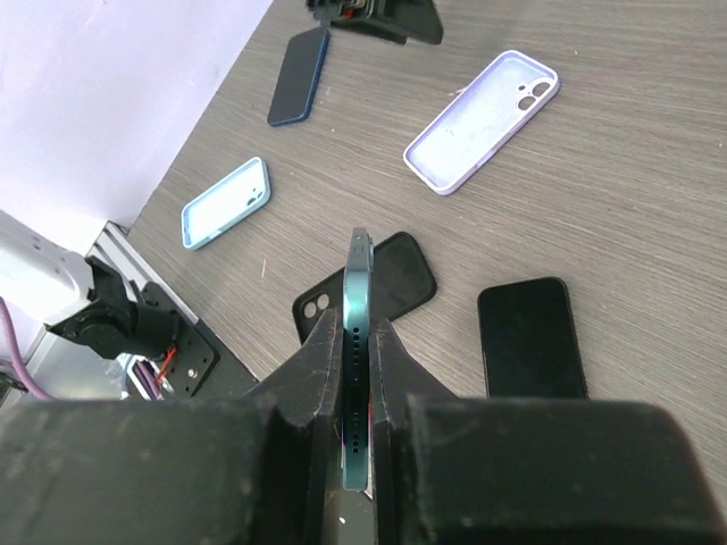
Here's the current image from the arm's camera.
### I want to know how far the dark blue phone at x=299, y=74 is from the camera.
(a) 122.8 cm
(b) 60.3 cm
(b) 60.3 cm

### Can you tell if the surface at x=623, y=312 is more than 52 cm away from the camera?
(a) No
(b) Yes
(a) No

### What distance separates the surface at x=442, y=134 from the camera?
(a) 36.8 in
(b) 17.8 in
(b) 17.8 in

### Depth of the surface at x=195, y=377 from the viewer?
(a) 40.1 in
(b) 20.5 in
(b) 20.5 in

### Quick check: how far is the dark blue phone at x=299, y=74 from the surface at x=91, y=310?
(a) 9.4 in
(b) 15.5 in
(b) 15.5 in

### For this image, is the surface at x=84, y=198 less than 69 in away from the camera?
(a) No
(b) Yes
(b) Yes

